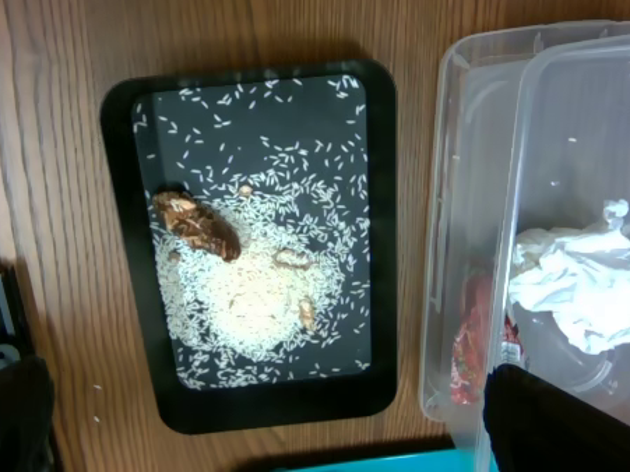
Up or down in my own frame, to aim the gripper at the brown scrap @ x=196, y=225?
down

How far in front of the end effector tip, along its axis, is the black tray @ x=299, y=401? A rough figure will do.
21 centimetres

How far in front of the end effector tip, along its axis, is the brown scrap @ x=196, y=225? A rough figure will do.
22 centimetres

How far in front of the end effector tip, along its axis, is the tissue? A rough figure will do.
19 centimetres

